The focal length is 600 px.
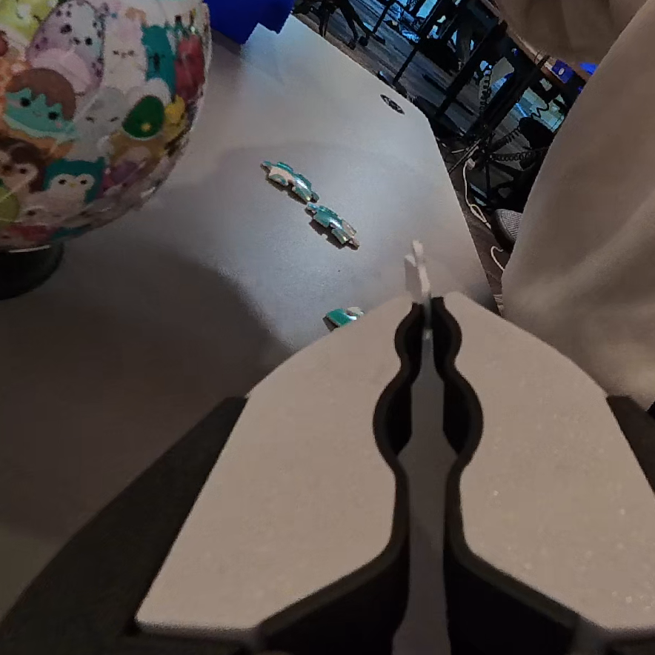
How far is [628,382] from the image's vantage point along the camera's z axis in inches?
10.95

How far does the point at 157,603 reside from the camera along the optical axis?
0.069m

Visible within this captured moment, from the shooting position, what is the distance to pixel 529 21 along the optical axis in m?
0.366

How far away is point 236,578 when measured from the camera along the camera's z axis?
7.0cm

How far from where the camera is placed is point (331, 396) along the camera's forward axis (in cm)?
9.6

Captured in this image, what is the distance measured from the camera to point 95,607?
69 mm

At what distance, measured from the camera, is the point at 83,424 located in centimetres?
19.3

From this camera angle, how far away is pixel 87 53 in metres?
0.148

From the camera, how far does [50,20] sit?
0.141 metres
